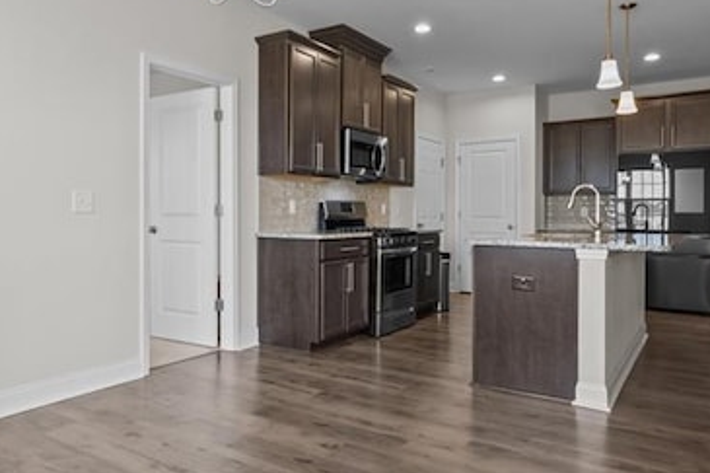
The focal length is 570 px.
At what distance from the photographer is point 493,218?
299 inches

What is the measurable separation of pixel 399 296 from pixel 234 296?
165cm

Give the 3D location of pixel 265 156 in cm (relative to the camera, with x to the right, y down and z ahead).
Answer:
(-72, -64, 455)

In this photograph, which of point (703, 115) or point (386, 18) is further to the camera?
point (703, 115)

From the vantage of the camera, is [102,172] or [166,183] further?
[166,183]

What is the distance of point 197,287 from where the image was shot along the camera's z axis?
177 inches

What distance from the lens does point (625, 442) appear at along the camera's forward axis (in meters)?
2.67

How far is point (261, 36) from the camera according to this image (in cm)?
451

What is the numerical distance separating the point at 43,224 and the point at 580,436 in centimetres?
294

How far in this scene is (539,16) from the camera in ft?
15.8

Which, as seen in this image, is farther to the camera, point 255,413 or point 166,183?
point 166,183

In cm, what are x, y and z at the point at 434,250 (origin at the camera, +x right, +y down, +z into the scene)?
(83, 14, 612)

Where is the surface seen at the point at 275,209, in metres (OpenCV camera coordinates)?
(-0.68, -0.23, 4.82)

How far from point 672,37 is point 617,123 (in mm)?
1596

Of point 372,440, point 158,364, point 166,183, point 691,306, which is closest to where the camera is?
point 372,440

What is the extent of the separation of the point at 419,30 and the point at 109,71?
110 inches

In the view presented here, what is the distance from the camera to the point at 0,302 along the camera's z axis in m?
2.86

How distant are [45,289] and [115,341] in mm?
580

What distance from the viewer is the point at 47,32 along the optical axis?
3.03 meters

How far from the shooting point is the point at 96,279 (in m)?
3.34

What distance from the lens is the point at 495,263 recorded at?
350 centimetres

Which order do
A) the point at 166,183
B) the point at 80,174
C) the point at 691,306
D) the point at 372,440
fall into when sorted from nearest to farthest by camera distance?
the point at 372,440 → the point at 80,174 → the point at 166,183 → the point at 691,306

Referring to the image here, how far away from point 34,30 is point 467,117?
5.77 meters
